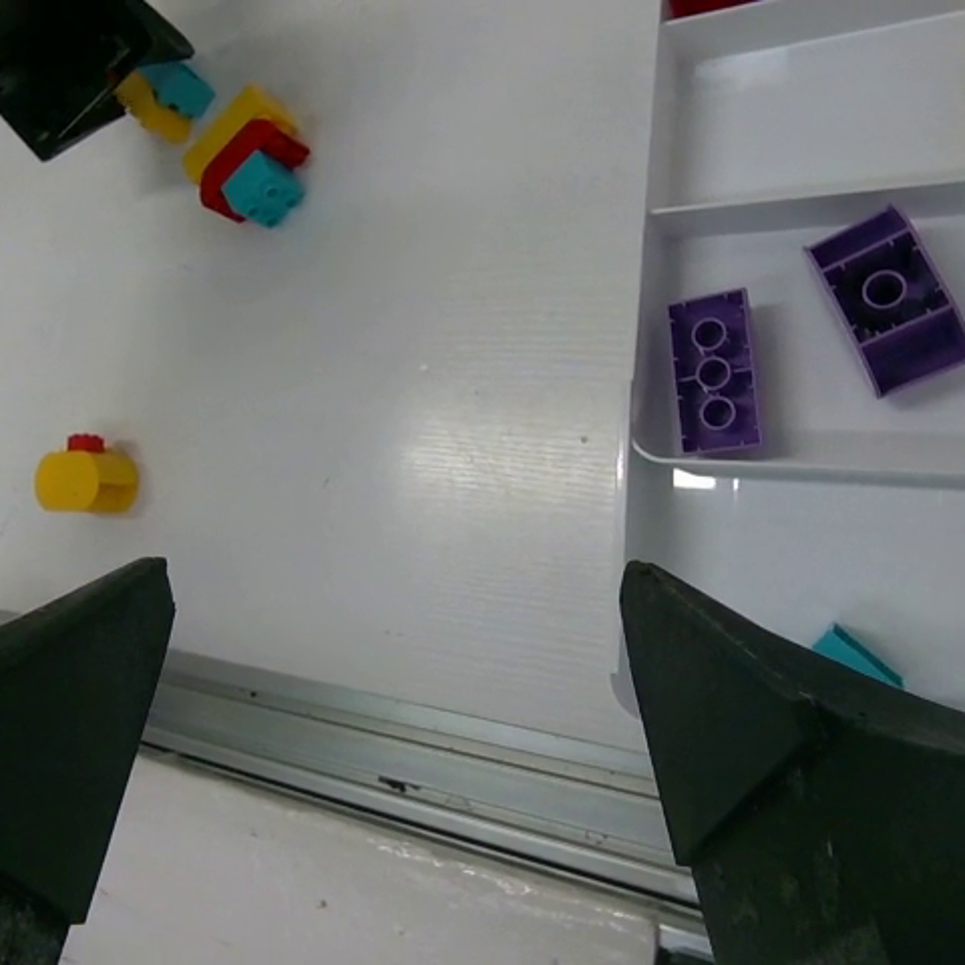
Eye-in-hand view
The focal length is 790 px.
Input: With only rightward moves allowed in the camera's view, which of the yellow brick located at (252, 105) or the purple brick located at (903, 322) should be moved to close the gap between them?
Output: the yellow brick
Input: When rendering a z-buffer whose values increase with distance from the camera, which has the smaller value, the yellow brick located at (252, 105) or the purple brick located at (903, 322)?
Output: the purple brick
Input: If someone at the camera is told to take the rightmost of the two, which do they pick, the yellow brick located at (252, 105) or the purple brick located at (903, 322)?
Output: the purple brick
